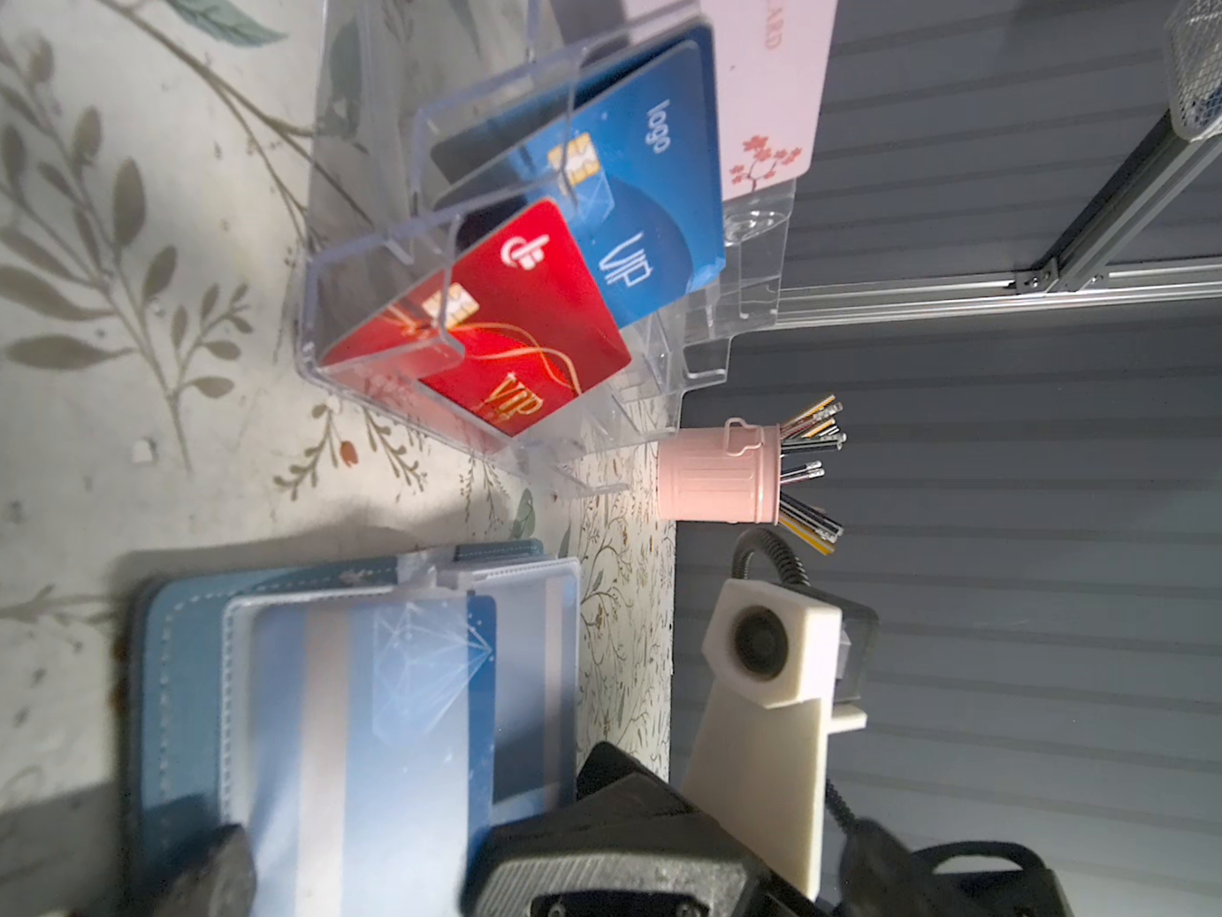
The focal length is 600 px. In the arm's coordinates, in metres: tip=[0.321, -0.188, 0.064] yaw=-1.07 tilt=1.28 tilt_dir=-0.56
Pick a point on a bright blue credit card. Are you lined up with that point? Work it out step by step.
Bright blue credit card: at (372, 737)
Spot straight below the gripper: (325, 823)
Gap right in the picture ≈ 0.010 m
Gap up in the picture ≈ 0.012 m
Picture right, in the arm's axes = (cos(yaw), sin(yaw)) = (cos(-1.07), sin(-1.07)) = (0.480, -0.877)
Picture up, in the arm's axes = (-sin(yaw), cos(yaw)) = (0.877, 0.480)
Move = gap right × picture right + gap up × picture up = 0.010 × (0.480, -0.877) + 0.012 × (0.877, 0.480) = (0.015, -0.003) m
Goal = tip + move = (0.321, -0.188) + (0.015, -0.003) = (0.336, -0.191) m
Length of the move = √(0.015² + (-0.003)²) = 0.015 m
Lined up (within 0.02 m)? 0.015 < 0.02, so yes
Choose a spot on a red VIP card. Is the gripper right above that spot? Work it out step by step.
Red VIP card: at (500, 324)
Spot straight below the gripper: (325, 823)
Gap right in the picture ≈ 0.033 m
Gap up in the picture ≈ 0.092 m
Picture right, in the arm's axes = (cos(yaw), sin(yaw)) = (cos(-1.07), sin(-1.07)) = (0.480, -0.877)
Picture up, in the arm's axes = (-sin(yaw), cos(yaw)) = (0.877, 0.480)
Move = gap right × picture right + gap up × picture up = 0.033 × (0.480, -0.877) + 0.092 × (0.877, 0.480) = (0.097, 0.015) m
Goal = tip + move = (0.321, -0.188) + (0.097, 0.015) = (0.418, -0.173) m
Length of the move = √(0.097² + 0.015²) = 0.098 m
Lined up (within 0.02 m)? 0.098 ≥ 0.02, so no
